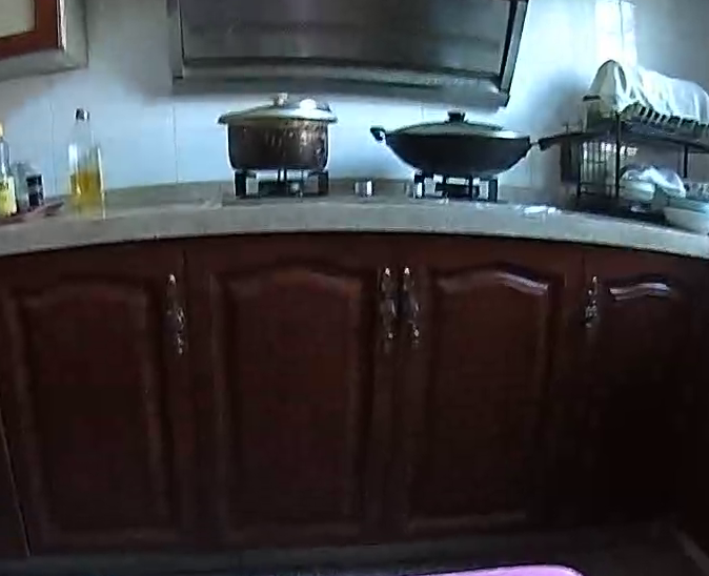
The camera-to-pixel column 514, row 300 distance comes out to 4 feet.
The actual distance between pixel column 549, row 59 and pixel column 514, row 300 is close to 3 feet.
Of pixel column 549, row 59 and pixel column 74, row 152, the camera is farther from pixel column 549, row 59.
